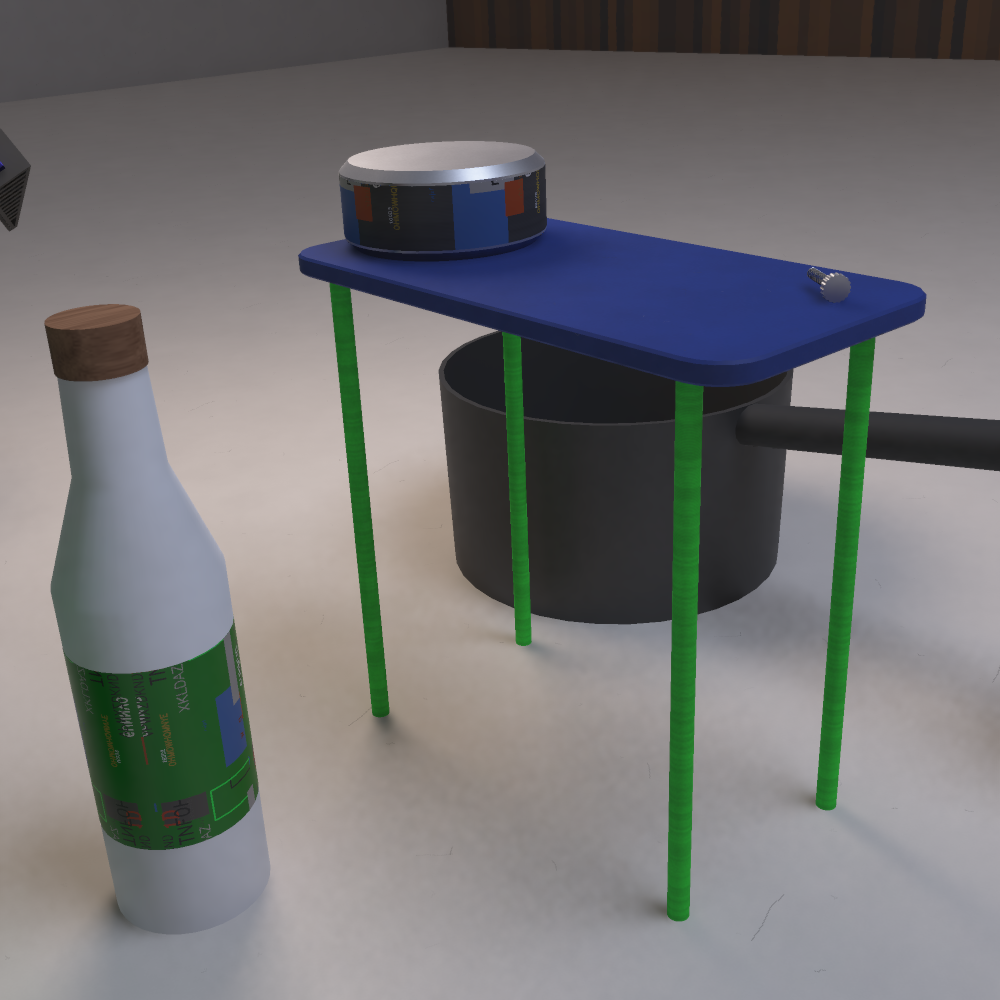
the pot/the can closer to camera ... can
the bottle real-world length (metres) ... 0.235
